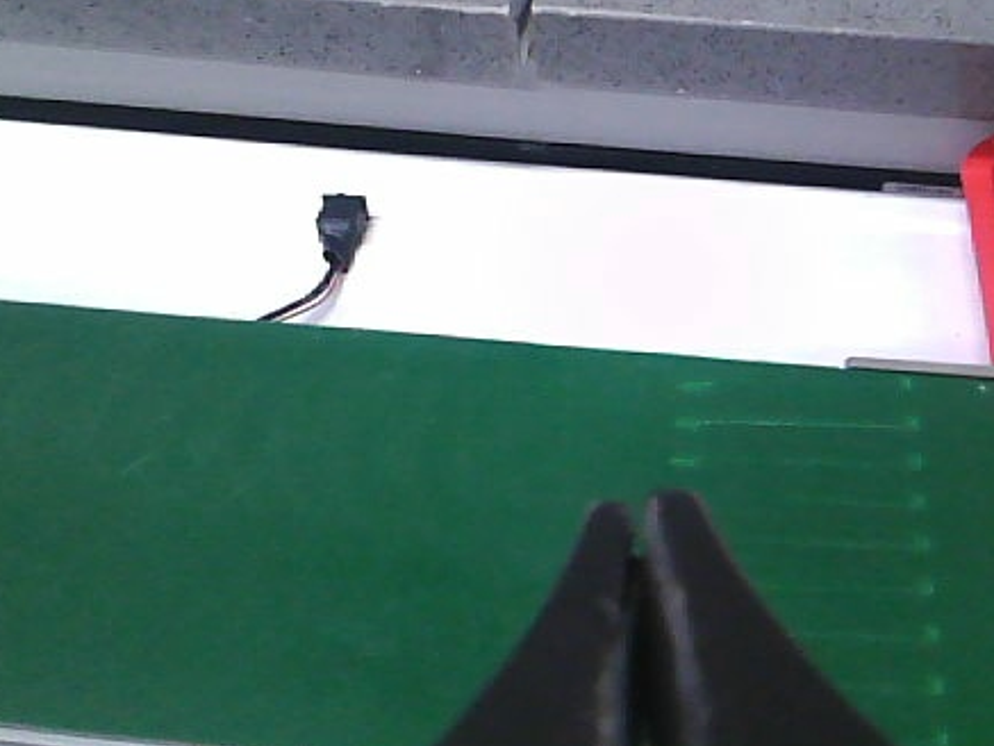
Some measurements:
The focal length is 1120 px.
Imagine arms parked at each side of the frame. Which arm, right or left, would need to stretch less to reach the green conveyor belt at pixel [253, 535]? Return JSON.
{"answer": "left"}

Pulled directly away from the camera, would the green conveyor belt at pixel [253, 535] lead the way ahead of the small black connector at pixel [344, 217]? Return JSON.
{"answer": "no"}

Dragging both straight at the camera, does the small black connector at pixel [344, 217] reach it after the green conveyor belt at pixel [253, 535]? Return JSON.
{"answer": "yes"}

